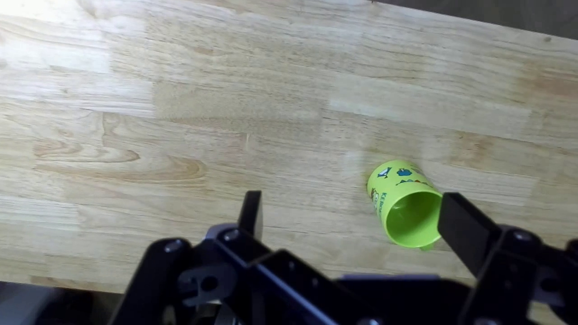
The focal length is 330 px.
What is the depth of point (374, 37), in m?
0.414
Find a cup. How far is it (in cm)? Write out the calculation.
Location: (406, 220)
Endpoints: (387, 161), (430, 247)
Size in pixels = √((430 − 387)² + (247 − 161)²) = 96 px
Real size ≈ 12.7 cm
Distance = focal length × real size ÷ size in pixels = 330 × 12.7 ÷ 96 = 43.7 cm
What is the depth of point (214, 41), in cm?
41.2
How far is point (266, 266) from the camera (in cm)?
9.1
